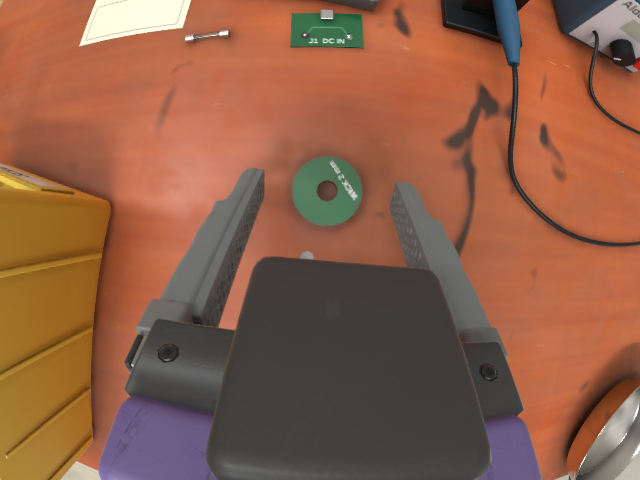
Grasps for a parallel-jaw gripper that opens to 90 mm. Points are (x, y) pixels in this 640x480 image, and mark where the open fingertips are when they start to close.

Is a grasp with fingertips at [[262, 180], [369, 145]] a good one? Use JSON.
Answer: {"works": false, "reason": "slips"}

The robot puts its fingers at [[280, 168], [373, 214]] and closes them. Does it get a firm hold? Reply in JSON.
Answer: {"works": true}

